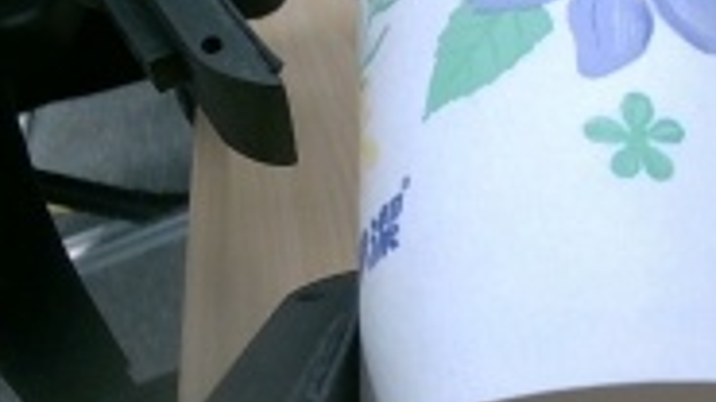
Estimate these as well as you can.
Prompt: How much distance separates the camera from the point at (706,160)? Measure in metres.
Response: 0.061 metres

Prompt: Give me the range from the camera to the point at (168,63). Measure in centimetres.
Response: 13.8 centimetres

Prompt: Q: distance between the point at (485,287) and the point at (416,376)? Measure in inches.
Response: 0.4 inches

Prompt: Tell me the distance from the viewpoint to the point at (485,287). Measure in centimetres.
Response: 6.3 centimetres

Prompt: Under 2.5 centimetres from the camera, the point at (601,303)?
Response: no

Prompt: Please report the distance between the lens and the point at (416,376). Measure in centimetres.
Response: 6.6 centimetres

